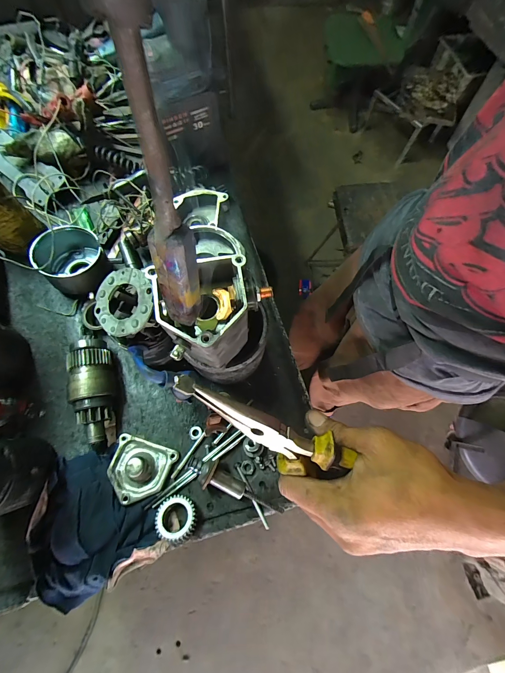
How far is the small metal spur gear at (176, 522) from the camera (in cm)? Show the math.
Edges: (177, 495), (176, 544)
True span: about 6.0 cm
Span in pixels = sqrt((177 - 176)^2 + (544 - 495)^2) = 49 px
Focal length: about 280 px
Distance = focal length * true span / span in pixels = 280 * 6.0 / 49 = 34.3 cm
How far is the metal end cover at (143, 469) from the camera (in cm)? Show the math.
Edges: (148, 440), (125, 505)
True span: about 8.7 cm
Span in pixels = sqrt((148 - 125)^2 + (505 - 440)^2) = 69 px
Distance = focal length * true span / span in pixels = 280 * 8.7 / 69 = 35.3 cm
